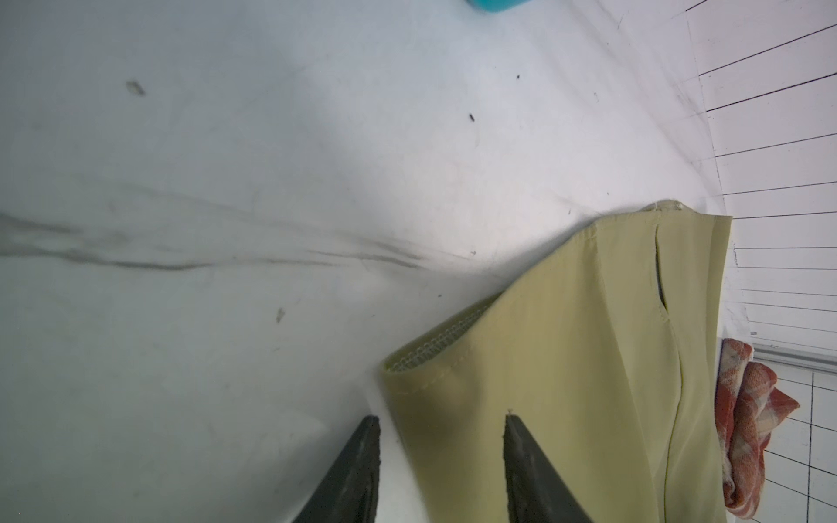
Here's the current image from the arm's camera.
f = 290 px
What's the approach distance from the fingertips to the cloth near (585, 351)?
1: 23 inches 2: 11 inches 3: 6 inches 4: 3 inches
4
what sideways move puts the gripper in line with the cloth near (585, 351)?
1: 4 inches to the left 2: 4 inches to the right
2
